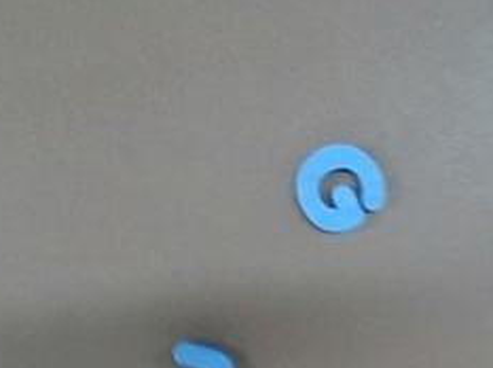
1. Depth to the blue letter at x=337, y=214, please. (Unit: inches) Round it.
Approx. 12 inches.
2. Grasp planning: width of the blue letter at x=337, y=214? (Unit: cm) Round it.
Approx. 3 centimeters.
